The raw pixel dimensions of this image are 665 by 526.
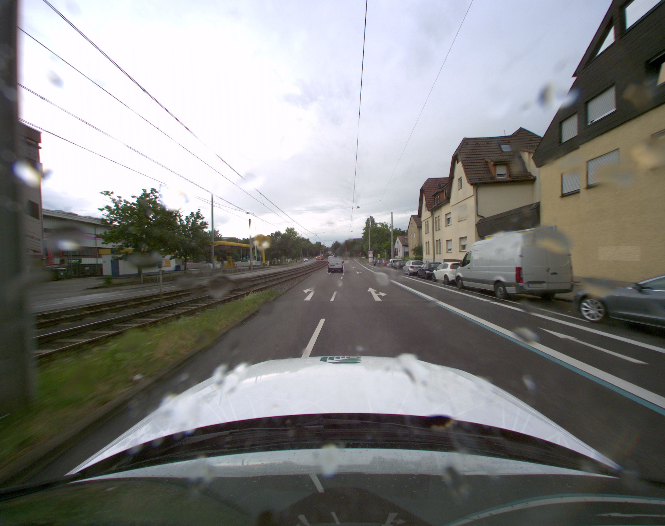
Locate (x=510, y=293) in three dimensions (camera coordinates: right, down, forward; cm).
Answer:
(674, 121, 965)

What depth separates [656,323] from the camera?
16.5 ft

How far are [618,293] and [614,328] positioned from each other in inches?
31.8

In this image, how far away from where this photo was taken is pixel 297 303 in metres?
9.08

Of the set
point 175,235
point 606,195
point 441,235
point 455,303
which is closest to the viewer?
point 455,303

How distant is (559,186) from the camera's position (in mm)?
13831

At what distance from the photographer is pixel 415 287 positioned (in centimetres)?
1454

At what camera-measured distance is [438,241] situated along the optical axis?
3429cm

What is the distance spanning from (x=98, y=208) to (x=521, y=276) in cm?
3150

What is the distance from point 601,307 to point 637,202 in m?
7.37

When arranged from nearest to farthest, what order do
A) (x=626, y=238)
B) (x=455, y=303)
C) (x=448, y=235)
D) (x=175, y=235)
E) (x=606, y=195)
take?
(x=455, y=303)
(x=626, y=238)
(x=606, y=195)
(x=175, y=235)
(x=448, y=235)

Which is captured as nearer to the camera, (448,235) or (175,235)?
(175,235)

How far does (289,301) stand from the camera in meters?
9.71

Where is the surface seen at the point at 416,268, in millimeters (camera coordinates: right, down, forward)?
(8151, 751, 25765)

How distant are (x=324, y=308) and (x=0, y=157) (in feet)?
22.8

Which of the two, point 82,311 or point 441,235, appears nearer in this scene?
point 82,311

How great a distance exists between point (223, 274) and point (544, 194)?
127 feet

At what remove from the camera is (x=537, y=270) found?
8874 millimetres

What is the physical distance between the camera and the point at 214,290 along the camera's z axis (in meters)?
15.4

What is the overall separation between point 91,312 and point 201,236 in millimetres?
25274

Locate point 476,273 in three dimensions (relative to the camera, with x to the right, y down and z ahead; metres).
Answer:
(6.73, 0.56, 12.06)

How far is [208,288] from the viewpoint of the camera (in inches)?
686

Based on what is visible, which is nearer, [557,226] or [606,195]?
[606,195]
